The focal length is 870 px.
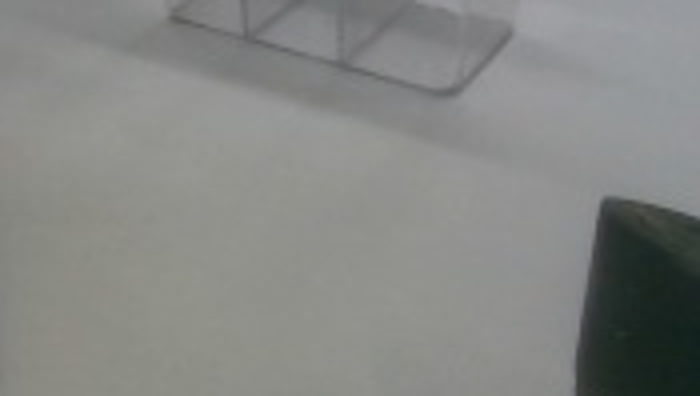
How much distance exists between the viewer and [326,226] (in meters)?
0.254

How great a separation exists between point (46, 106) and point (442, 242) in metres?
0.151

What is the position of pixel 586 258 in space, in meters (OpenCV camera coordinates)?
(0.062, 0.016, 0.246)

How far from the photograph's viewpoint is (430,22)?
0.290 m

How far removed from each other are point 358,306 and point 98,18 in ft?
0.631

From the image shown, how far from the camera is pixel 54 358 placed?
0.697ft

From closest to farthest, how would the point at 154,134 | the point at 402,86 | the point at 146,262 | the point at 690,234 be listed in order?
the point at 690,234 < the point at 146,262 < the point at 154,134 < the point at 402,86

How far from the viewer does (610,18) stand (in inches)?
13.78

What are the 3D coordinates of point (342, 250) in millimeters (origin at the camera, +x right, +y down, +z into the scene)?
(-3, 14, 246)

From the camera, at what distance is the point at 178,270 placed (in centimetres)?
23.8

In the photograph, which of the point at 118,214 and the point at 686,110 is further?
the point at 686,110

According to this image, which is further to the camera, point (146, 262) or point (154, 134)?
point (154, 134)

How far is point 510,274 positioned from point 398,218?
0.036 metres

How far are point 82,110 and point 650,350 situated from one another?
24.6cm

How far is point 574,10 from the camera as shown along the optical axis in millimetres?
354

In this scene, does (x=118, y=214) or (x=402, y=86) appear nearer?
(x=118, y=214)

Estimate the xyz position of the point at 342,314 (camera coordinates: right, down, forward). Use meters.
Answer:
(-0.003, 0.030, 0.227)

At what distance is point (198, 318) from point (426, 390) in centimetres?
6.1

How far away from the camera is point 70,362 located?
0.212 m

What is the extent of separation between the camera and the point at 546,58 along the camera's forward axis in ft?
1.069

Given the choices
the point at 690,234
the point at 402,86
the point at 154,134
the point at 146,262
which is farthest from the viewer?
the point at 402,86

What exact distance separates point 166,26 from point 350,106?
0.095 metres

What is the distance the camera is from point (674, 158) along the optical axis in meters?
0.282
